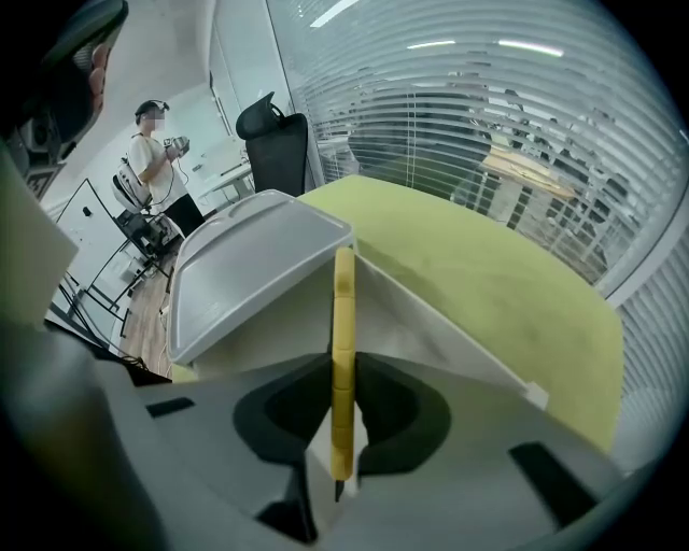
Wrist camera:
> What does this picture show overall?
A wide-angle view from a gripper holding a slim yellow object over a pale container on a yellow-green surface, in an office-like room with a person standing in the background.
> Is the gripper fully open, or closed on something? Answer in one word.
Closed
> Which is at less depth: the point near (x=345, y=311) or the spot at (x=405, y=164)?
point near (x=345, y=311)
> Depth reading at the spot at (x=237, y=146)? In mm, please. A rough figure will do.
1036
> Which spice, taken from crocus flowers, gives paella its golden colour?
Saffron
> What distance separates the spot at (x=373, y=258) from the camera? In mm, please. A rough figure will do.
229
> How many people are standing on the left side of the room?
There is one person standing there.
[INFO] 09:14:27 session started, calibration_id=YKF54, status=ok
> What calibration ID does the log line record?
The calibration ID is YKF54.
